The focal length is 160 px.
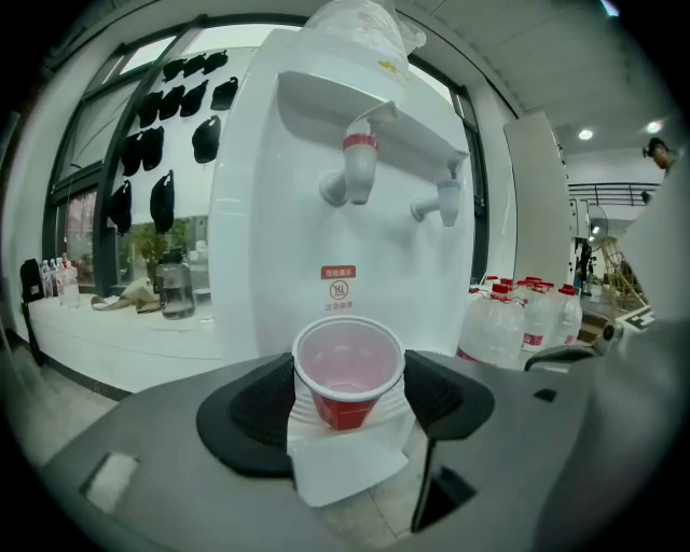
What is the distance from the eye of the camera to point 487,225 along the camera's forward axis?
3.699ft

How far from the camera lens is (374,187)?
0.516 feet

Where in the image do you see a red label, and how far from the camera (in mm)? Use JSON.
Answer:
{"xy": [339, 274], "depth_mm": 152}

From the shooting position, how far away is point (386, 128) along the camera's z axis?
0.135m

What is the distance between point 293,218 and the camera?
0.126 m

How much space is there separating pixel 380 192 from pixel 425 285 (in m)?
0.131

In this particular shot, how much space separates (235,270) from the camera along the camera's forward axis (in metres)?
0.089

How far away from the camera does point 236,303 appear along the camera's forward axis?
3.61 inches

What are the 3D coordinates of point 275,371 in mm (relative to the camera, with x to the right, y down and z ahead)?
(-34, 46, 67)

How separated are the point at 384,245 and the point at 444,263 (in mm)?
110

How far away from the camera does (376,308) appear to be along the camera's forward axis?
0.175m

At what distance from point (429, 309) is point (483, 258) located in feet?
4.851

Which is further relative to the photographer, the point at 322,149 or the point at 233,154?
the point at 322,149

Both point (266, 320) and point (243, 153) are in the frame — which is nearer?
point (243, 153)

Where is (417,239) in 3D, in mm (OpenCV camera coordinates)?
(88, -44, 191)

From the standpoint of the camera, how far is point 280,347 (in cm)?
13.5

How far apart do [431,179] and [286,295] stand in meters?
0.231

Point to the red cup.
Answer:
(348,361)

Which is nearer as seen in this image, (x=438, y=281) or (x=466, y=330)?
(x=438, y=281)
